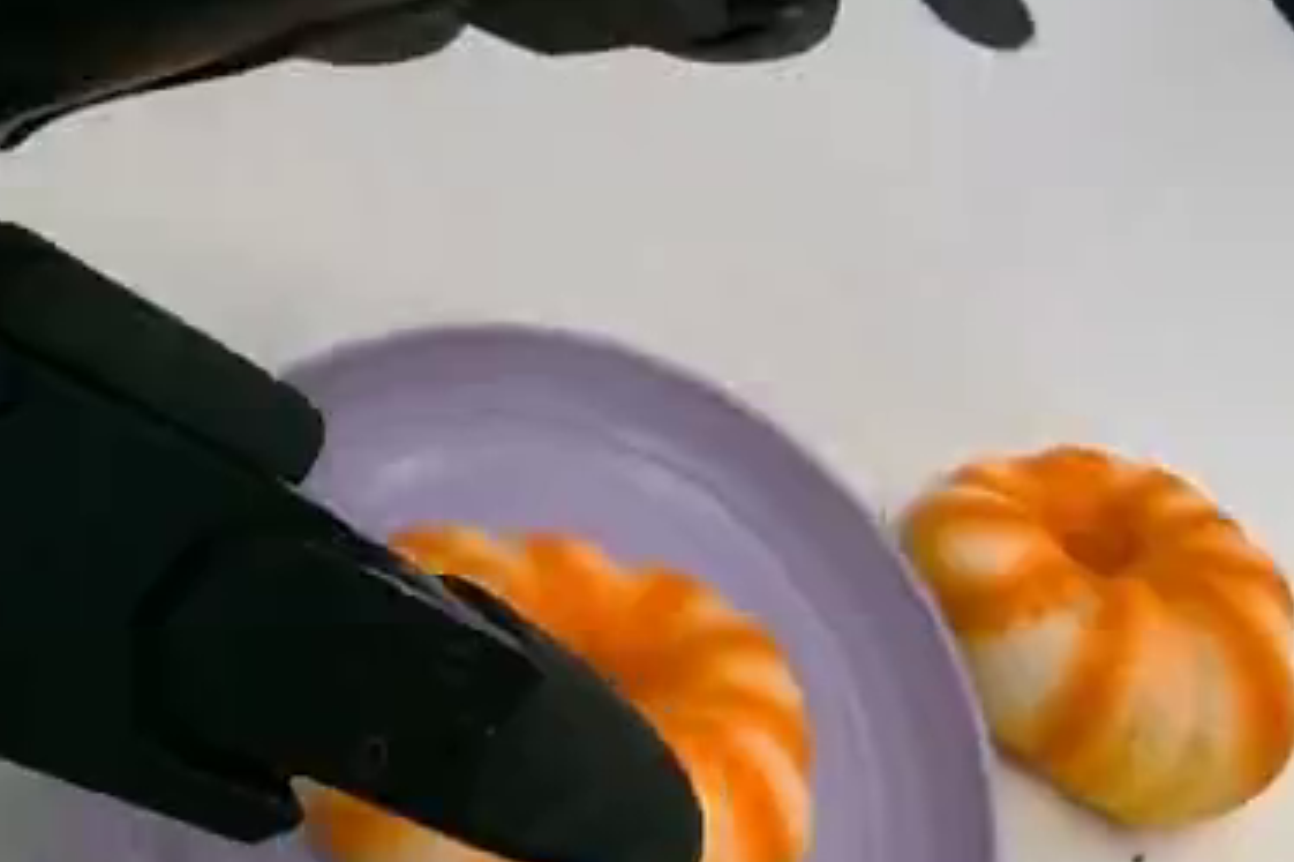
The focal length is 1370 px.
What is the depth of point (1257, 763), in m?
0.327
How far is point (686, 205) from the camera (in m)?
0.418
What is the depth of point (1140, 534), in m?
0.357
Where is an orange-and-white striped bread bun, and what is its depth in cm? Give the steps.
Pixel: (1119, 611)
Edges: (1043, 454), (1212, 814)
Apparent size = sqrt((1212 - 1043)^2 + (814 - 454)^2) = 398 px
True size: about 9.9 cm
Distance from the camera = focal length * true size / apparent size = 1370 * 9.9 / 398 = 34.1 cm
